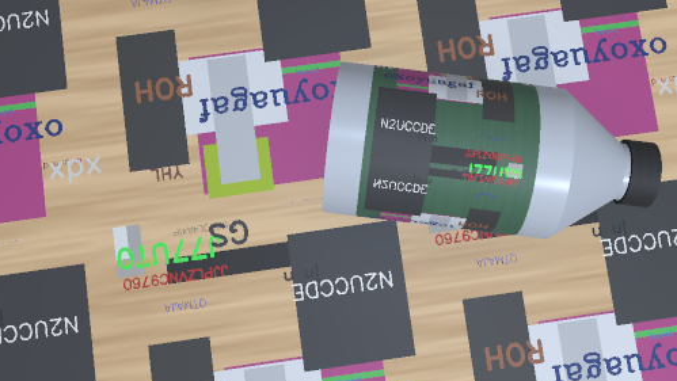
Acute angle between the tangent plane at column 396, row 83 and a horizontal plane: 43°
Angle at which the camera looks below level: 87°
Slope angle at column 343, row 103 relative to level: 18°
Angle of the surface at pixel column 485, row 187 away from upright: 60°
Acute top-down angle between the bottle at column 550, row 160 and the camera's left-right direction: 7°
